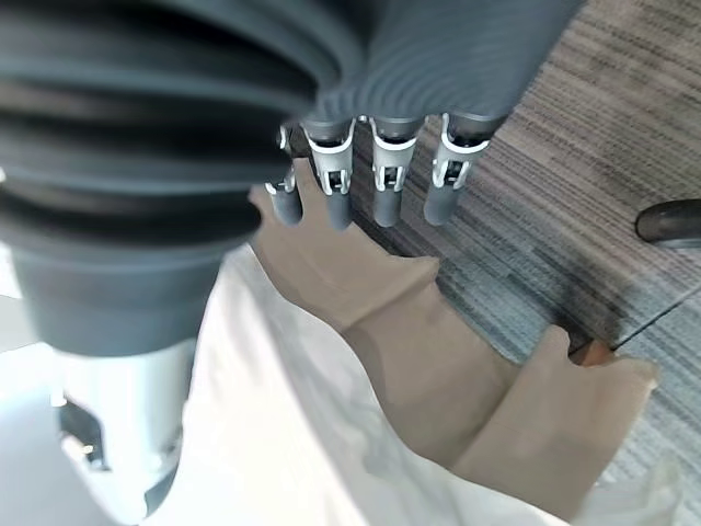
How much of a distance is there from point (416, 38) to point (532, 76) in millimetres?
34

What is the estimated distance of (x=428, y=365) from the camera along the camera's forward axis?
1.253ft

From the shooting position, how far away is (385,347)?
0.374 meters

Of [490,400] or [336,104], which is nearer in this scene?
[336,104]

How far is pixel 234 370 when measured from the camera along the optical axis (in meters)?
0.279

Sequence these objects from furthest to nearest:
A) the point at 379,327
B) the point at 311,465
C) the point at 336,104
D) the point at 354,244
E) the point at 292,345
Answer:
the point at 354,244, the point at 379,327, the point at 292,345, the point at 311,465, the point at 336,104

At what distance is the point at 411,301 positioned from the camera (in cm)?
42.1

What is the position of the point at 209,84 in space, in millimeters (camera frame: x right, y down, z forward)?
(-19, -29, 52)

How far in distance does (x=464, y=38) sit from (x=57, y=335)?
0.330 ft

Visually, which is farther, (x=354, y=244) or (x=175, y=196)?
(x=354, y=244)

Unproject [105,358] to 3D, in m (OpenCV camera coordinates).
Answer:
(-0.050, 0.017, 0.076)

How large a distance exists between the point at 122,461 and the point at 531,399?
39.5cm

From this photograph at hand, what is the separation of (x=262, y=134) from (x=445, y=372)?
0.371 metres

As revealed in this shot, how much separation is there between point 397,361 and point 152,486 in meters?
0.294

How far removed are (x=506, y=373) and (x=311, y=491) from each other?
0.280 m

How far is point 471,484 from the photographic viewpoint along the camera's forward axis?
0.295 m

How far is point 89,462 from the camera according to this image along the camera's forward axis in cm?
10.0

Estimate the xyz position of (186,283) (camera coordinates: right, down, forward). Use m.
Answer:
(-0.030, 0.001, 0.069)

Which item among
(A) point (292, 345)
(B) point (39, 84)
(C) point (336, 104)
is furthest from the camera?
(A) point (292, 345)

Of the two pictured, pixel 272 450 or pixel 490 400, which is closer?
pixel 272 450

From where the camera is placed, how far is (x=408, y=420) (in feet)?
1.092

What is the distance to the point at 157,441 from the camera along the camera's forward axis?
0.097m

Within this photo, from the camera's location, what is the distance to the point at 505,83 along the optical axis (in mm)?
80
